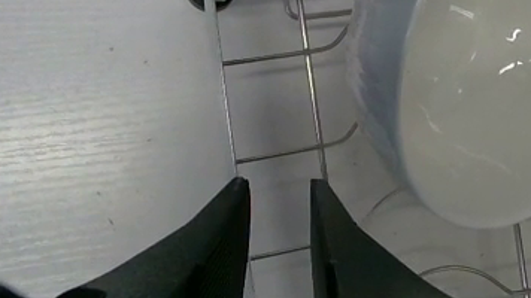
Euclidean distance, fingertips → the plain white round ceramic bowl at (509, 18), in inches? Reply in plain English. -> The distance separating the plain white round ceramic bowl at (509, 18) from the fingertips is 4.9 inches.
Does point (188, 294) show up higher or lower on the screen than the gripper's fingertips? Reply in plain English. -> Point (188, 294) is lower in the image.
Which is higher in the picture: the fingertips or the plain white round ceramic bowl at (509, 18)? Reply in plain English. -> In the picture, the plain white round ceramic bowl at (509, 18) appears higher than the fingertips.
